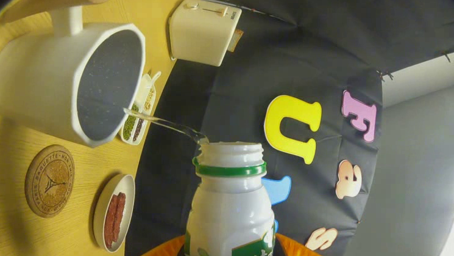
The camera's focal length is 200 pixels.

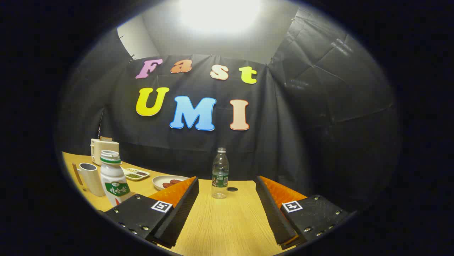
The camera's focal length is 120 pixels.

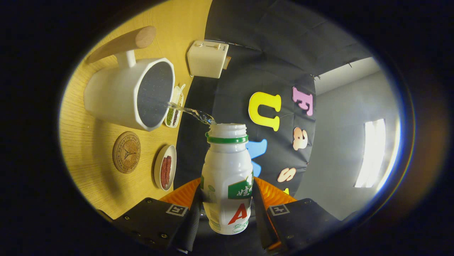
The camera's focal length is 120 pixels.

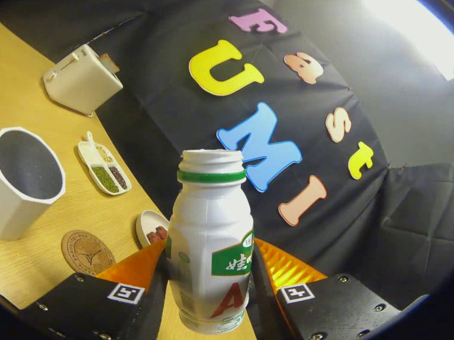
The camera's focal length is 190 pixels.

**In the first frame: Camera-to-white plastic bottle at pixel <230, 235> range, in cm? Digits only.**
8.4

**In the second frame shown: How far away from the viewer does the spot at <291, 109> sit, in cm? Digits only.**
75.6

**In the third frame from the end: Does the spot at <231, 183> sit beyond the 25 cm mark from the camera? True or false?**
True

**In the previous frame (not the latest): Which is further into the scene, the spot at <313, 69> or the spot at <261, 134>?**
spot at <313, 69>

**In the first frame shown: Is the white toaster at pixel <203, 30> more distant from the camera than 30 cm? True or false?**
True

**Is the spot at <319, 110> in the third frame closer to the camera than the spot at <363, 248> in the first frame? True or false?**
False

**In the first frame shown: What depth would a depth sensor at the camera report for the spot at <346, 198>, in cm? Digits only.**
96.2

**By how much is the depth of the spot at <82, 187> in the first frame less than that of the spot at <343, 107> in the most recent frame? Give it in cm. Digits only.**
68.0

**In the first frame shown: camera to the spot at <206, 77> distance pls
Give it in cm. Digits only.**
91.4

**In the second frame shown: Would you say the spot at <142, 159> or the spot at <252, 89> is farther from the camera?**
spot at <252, 89>

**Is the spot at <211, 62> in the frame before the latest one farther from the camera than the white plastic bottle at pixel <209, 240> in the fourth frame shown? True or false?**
True

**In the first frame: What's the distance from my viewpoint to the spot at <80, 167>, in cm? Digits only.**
25.2

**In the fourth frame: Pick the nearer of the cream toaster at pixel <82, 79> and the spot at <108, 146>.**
cream toaster at pixel <82, 79>

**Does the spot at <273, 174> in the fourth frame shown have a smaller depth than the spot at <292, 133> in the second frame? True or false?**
False

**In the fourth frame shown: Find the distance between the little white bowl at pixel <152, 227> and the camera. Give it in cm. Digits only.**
42.1

